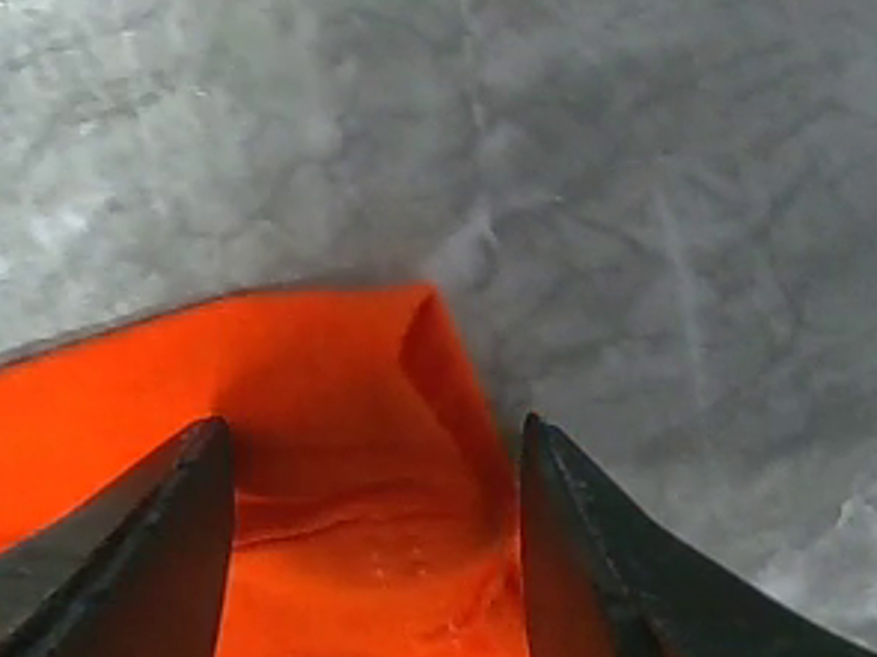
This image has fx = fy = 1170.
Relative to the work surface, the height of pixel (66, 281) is 0.0cm.
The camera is 13.4cm above the work surface.
